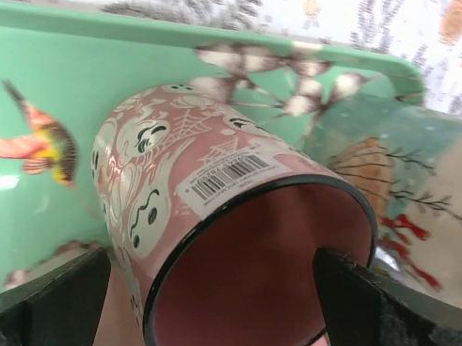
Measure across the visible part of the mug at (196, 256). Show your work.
Real span ~ 7.8 cm
Opposite edges: (144, 338), (273, 135)
Span in the image = sqrt((273 - 144)**2 + (338 - 135)**2) = 241 px
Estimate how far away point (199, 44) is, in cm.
18.7
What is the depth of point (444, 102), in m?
0.291
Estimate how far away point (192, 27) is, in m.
0.170
